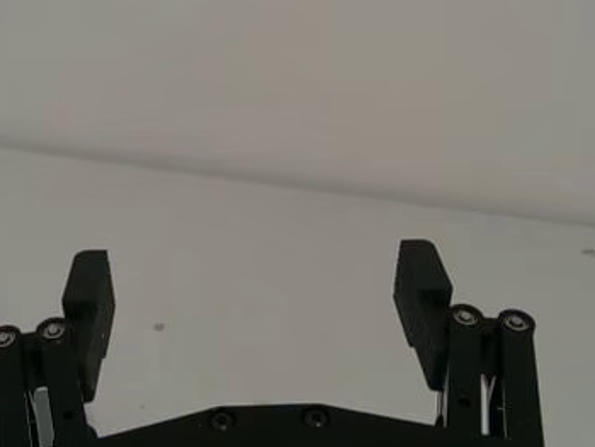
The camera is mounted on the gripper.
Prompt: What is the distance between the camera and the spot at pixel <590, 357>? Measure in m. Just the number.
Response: 0.360

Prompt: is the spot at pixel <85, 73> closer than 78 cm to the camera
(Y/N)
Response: Y

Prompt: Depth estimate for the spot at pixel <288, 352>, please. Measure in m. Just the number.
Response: 0.343

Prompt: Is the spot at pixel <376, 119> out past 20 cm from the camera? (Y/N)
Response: Y

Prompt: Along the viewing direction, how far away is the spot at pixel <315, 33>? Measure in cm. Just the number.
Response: 40.9

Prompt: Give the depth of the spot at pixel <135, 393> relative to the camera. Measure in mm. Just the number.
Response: 312

